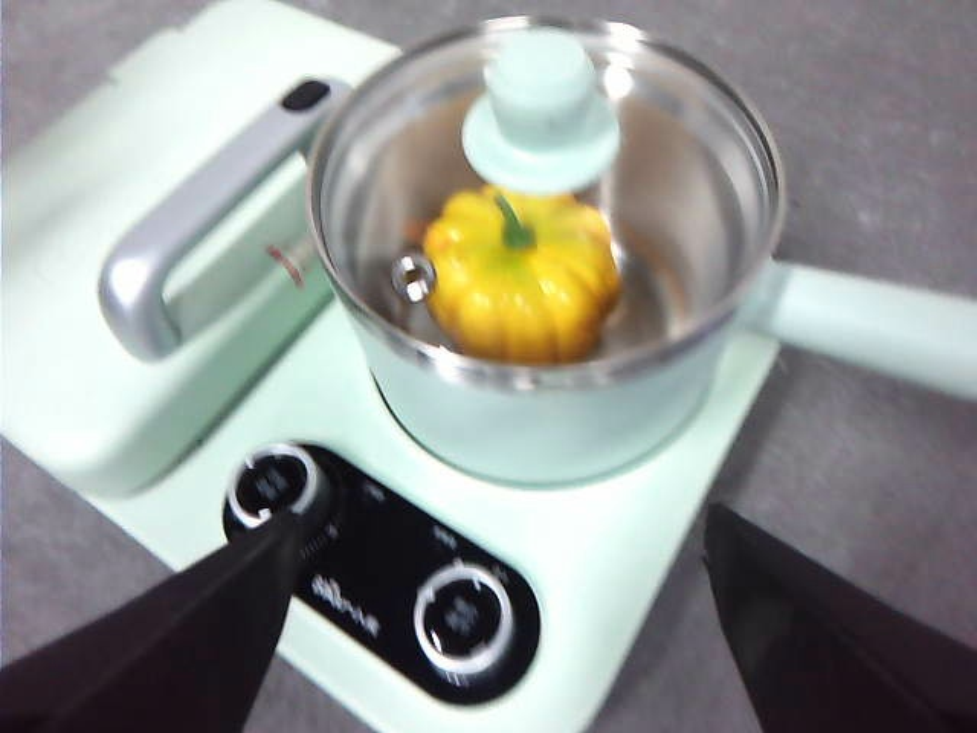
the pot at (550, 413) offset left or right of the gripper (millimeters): 15 right
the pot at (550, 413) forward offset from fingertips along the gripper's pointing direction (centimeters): 8.9
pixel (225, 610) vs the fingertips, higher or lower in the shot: lower
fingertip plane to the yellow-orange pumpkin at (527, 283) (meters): 0.151
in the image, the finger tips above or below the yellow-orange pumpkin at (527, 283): below
